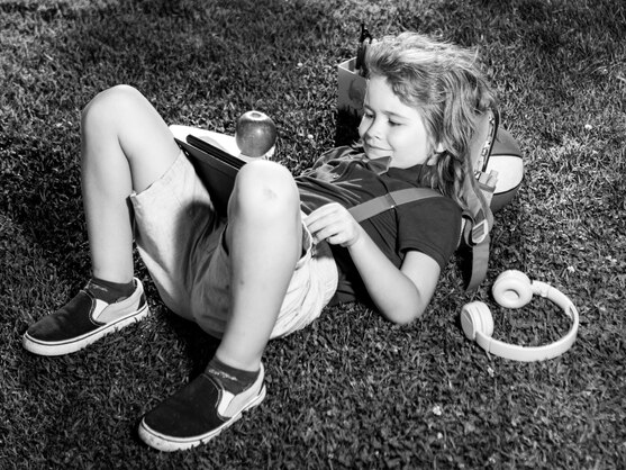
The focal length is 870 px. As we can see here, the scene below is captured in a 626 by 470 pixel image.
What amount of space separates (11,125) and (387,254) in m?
2.51

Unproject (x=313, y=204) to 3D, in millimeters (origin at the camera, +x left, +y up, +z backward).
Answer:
(0, 120, -3377)

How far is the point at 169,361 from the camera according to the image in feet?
10.9

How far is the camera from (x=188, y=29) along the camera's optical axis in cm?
566

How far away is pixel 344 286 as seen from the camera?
3442 millimetres

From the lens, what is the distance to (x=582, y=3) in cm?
568

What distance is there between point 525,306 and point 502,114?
1.53 meters

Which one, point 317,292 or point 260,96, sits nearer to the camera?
point 317,292

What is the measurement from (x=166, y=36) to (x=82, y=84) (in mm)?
712

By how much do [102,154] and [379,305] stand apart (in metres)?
1.14

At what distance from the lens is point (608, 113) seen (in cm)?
474

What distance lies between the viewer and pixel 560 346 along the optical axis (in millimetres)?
3302

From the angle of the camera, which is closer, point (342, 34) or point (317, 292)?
point (317, 292)

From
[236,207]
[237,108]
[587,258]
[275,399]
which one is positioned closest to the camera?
[236,207]

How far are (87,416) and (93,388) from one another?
0.13m

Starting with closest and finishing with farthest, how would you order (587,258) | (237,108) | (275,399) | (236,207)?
1. (236,207)
2. (275,399)
3. (587,258)
4. (237,108)

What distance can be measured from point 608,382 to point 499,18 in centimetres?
306

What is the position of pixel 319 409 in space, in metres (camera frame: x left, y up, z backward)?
(-0.02, -0.63, -3.12)

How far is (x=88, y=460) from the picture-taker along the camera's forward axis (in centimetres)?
295

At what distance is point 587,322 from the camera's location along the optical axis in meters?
3.51

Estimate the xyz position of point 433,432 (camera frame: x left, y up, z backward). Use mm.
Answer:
(-419, -687, -3025)

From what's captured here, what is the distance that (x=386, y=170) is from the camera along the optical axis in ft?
11.4

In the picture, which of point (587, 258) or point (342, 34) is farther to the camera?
point (342, 34)
